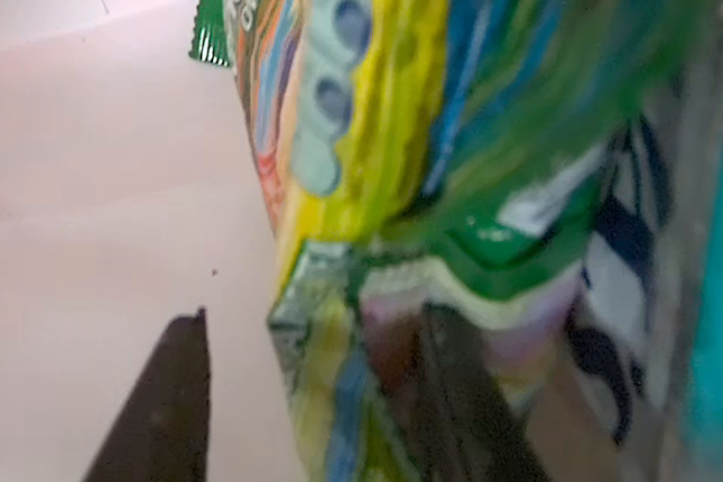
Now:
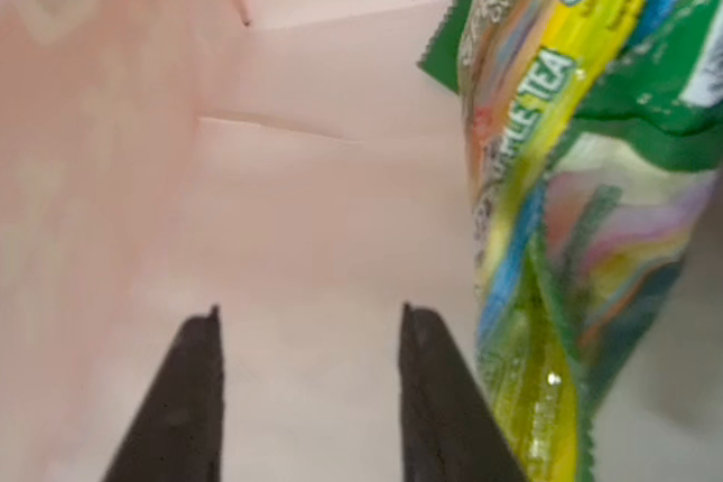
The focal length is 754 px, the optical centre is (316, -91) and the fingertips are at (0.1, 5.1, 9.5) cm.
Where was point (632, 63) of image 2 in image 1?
[424, 218]
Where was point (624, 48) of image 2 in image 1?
[409, 216]
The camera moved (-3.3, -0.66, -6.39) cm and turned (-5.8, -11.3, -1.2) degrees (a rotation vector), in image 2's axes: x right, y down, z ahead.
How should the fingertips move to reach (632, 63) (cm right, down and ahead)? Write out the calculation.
Same point in image 1: (424, 218)
Lens distortion: small
Without the rotation = (424, 218) rotated by (5.8, 11.3, 1.2) degrees = (569, 148)
Parallax in y = 148 - 63 = 85 px
Pixels from centre = 148 - (-91) = 239 px
Depth = (focal length · move down - pixels from centre · move ahead) / parallax = (754 · (-0.66) - 239 · (-6.39)) / 85 = (-497.64 - (-1527.21)) / 85 = 1029.57 / 85 = 12.1 cm
Right of the camera ≈ 5.1 cm
Down from the camera ≈ 2.3 cm
From the fingertips = (right, down, depth) - fingertips = (5.1, 2.3, 12.1) - (0.1, 5.1, 9.5) = (5.0, -2.8, 2.6) cm
Between the fingers? no
